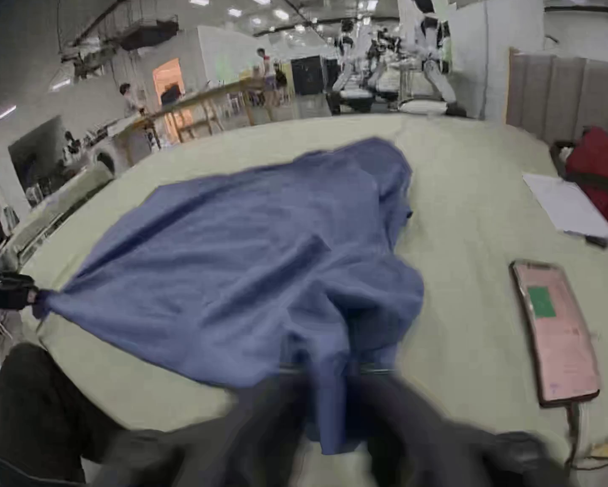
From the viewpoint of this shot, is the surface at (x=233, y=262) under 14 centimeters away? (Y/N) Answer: N
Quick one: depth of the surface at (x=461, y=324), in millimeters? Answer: 171 millimeters
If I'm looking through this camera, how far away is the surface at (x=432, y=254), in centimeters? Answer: 24 centimeters
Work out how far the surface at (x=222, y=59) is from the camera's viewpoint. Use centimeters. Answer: 569 centimeters
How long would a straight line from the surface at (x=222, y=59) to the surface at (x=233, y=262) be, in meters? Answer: 8.19 meters
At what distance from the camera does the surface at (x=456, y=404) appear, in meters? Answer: 0.12 meters
